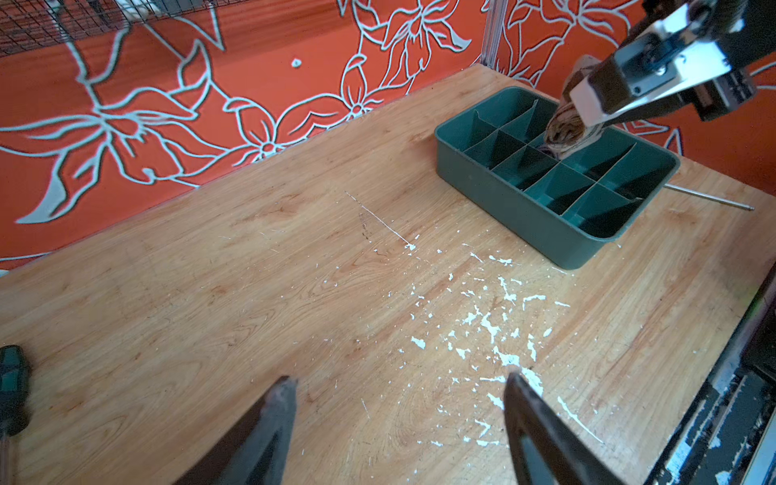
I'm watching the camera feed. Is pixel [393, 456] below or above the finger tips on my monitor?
Below
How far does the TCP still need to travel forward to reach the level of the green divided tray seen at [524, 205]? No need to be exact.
298 mm
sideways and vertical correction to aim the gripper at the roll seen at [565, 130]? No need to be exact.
Right: 181 mm, up: 51 mm
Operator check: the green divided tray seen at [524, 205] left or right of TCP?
Right
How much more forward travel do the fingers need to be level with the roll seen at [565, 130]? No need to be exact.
233 mm
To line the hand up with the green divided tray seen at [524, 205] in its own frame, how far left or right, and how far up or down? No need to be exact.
Right: 190 mm, down: 52 mm
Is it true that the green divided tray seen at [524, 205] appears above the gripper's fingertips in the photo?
Yes
